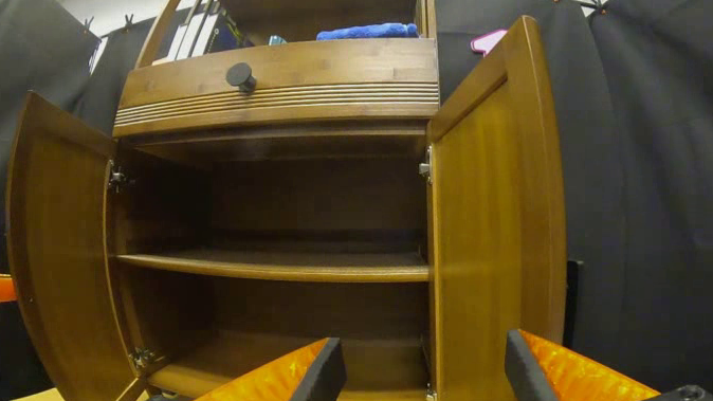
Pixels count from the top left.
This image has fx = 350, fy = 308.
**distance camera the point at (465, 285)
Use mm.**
Approximately 320 millimetres.

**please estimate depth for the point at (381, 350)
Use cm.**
Roughly 77.6 centimetres from the viewpoint.

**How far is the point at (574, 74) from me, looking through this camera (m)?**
0.908 metres, roughly.

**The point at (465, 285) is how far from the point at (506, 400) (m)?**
About 0.142 metres, straight-line.

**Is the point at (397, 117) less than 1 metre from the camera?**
Yes

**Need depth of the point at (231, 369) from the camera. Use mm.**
It's 601 millimetres away.

